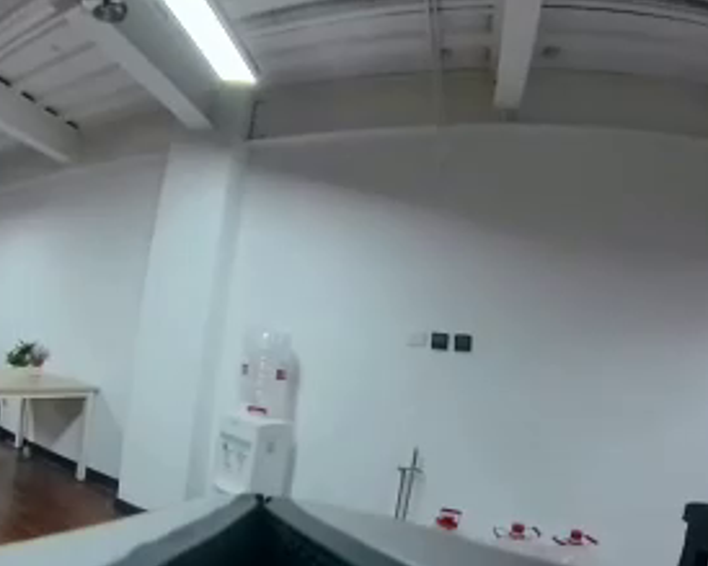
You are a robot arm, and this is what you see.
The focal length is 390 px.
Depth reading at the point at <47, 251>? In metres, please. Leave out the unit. 2.53
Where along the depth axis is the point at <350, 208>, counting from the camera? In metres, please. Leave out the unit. 2.17
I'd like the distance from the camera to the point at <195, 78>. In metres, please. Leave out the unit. 2.00
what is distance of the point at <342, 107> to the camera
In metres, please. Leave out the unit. 2.24
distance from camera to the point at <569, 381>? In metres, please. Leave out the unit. 1.79
